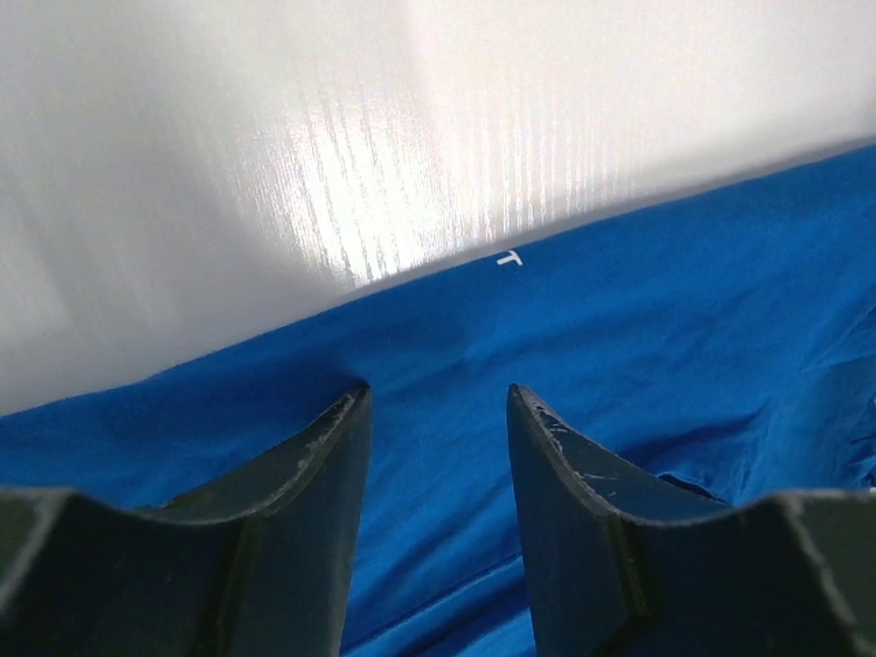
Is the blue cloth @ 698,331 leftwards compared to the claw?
no
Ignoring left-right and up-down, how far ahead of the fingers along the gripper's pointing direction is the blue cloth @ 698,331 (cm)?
3.9 centimetres
